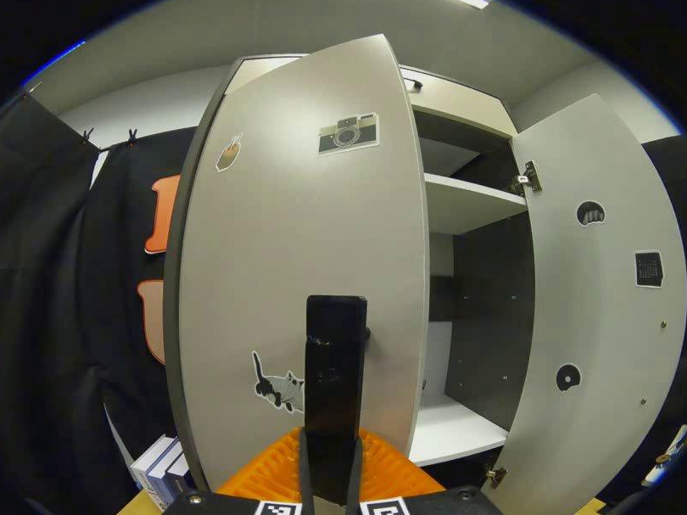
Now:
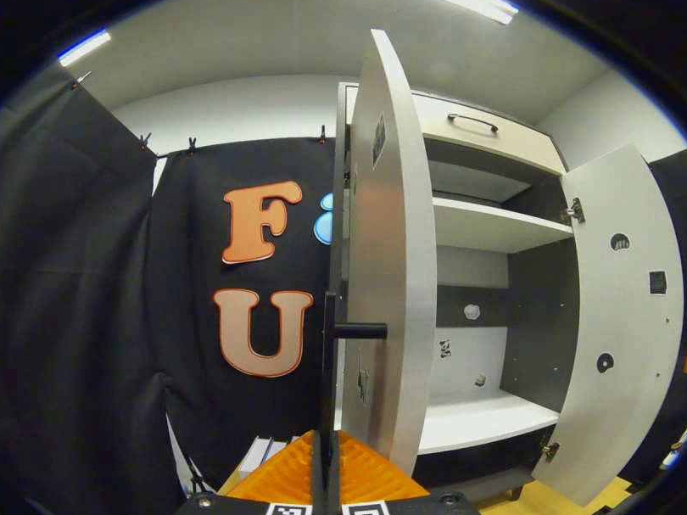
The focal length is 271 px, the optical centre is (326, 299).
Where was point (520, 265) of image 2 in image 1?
[467, 249]
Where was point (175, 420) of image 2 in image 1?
[114, 414]
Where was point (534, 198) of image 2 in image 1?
[485, 169]
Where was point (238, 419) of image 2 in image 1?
[169, 413]
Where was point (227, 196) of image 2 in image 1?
[155, 185]
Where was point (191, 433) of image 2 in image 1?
[129, 427]
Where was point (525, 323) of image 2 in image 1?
[471, 318]
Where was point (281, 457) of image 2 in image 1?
on the gripper
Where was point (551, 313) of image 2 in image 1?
[501, 307]
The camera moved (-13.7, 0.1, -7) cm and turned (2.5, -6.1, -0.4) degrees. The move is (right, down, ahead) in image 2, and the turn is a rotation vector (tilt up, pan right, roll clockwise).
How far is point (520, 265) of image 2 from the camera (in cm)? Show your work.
In image 1: (467, 249)
Lens distortion: too large to triangulate
Depth ~ 54.3 cm
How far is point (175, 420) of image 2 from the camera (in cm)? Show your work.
In image 1: (114, 414)
Lens distortion: too large to triangulate
Depth ~ 80.3 cm
